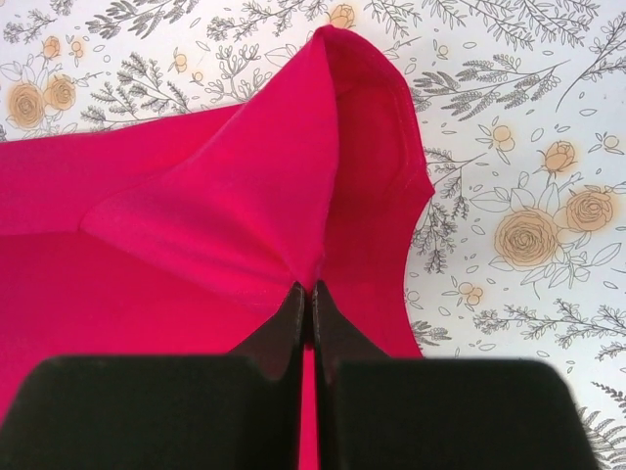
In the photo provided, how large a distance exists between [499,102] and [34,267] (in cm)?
39.8

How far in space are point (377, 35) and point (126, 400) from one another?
0.283 m

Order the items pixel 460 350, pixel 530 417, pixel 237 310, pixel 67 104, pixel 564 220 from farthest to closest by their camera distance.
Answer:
pixel 67 104
pixel 237 310
pixel 460 350
pixel 564 220
pixel 530 417

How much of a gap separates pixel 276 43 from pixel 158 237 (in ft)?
0.541

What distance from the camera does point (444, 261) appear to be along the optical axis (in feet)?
0.888

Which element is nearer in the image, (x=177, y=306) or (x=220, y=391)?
(x=220, y=391)

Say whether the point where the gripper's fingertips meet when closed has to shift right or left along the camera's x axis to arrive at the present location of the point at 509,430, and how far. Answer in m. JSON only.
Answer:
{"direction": "right", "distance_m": 0.017}

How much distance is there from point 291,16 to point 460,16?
11.5cm

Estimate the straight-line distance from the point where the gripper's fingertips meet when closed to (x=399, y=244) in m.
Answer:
0.137

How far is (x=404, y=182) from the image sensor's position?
0.262 meters

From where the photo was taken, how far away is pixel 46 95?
13.18 inches

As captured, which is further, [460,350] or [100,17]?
[100,17]

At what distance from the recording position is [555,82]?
0.239m

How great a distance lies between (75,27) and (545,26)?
35.7cm

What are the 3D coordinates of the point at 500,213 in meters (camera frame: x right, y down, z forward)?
(0.126, -0.017, 0.258)

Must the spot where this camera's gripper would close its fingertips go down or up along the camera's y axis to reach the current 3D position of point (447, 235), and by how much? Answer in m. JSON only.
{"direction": "up", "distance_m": 0.022}

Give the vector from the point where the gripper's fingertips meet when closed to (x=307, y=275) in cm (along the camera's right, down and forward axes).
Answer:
(-0.1, -0.4, 1.0)

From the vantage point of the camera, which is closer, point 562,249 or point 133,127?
point 562,249

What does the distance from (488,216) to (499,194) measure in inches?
0.64

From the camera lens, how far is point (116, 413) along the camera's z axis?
3.1 cm

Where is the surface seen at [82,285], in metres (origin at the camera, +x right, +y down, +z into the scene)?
(-0.201, 0.040, 0.332)

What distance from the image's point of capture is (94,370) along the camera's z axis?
0.109 feet

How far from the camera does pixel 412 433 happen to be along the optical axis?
30mm

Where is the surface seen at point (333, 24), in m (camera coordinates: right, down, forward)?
(0.014, -0.150, 0.267)

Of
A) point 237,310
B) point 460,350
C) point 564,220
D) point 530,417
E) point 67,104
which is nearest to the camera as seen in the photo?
point 530,417

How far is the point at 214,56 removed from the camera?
0.959ft

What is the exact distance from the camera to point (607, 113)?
235mm
